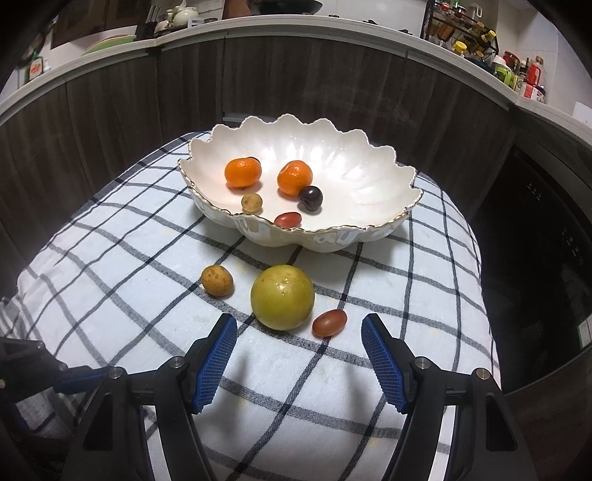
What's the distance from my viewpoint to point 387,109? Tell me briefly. The distance between the lens and point 387,109 is 0.543 m.
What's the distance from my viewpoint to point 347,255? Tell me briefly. The distance between the lens and point 347,255 is 0.234 m.
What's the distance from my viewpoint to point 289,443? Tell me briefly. The distance between the lens and point 289,443 is 0.111 m.
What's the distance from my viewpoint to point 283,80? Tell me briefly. The distance between the lens and point 283,80 is 0.571 m.
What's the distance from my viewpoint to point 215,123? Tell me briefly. The distance between the lens and point 215,123 is 0.751 m.
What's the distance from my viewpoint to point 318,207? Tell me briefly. The distance between the lens and point 318,207 is 0.256 m.
